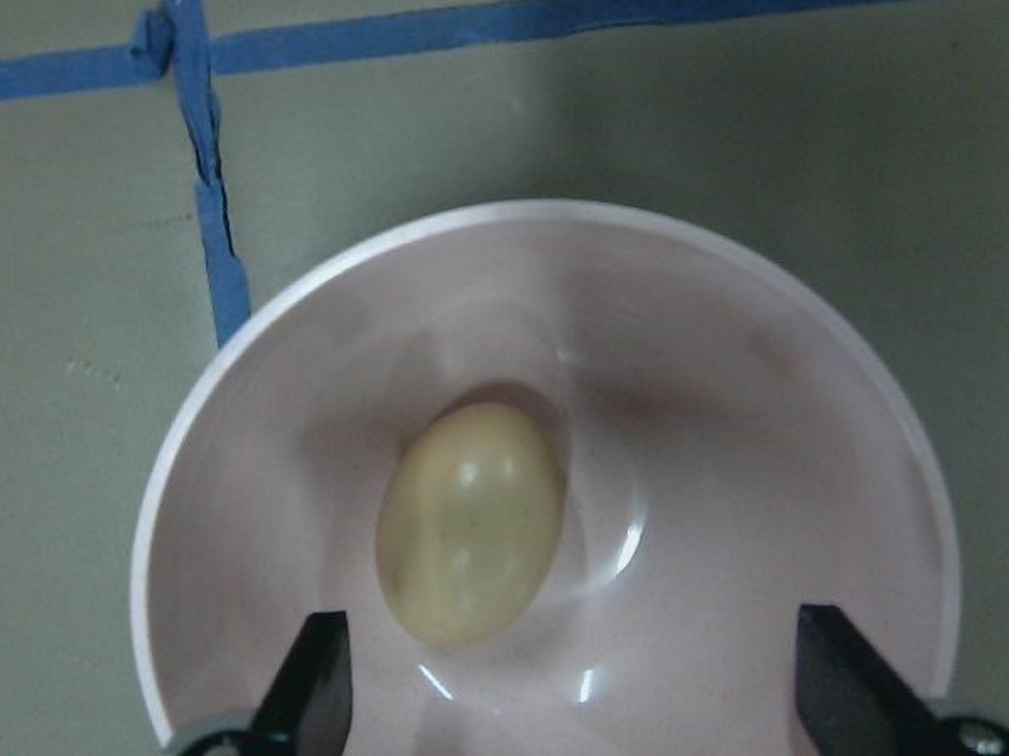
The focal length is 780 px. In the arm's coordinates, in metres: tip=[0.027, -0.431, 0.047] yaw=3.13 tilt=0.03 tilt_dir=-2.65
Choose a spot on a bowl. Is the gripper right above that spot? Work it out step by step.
Bowl: pixel (748, 459)
Spot straight below the gripper: (551, 556)
Offset right in the picture ≈ 0.046 m
Offset up in the picture ≈ 0.029 m
Picture right, in the arm's axes = (cos(yaw), sin(yaw)) = (cos(3.13), sin(3.13)) = (-1.000, 0.012)
Picture up, in the arm's axes = (-sin(yaw), cos(yaw)) = (-0.012, -1.000)
Move = offset right * picture right + offset up * picture up = 0.046 * (-1.000, 0.012) + 0.029 * (-0.012, -1.000) = (-0.046, -0.028) m
Goal = tip + move = (0.027, -0.431) + (-0.046, -0.028) = (-0.019, -0.459) m
Distance to move = sqrt((-0.046)^2 + (-0.028)^2) = 0.054 m
Lined up (within 0.02 m)? 0.054 >= 0.02, so no
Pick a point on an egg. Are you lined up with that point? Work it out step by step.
Egg: pixel (471, 512)
Spot straight below the gripper: (551, 556)
Offset right in the picture ≈ -0.019 m
Offset up in the picture ≈ 0.020 m
Picture right, in the arm's axes = (cos(yaw), sin(yaw)) = (cos(3.13), sin(3.13)) = (-1.000, 0.012)
Picture up, in the arm's axes = (-sin(yaw), cos(yaw)) = (-0.012, -1.000)
Move = offset right * picture right + offset up * picture up = -0.019 * (-1.000, 0.012) + 0.020 * (-0.012, -1.000) = (0.019, -0.020) m
Goal = tip + move = (0.027, -0.431) + (0.019, -0.020) = (0.046, -0.451) m
Distance to move = sqrt(0.019^2 + (-0.020)^2) = 0.028 m
Lined up (within 0.02 m)? 0.028 >= 0.02, so no
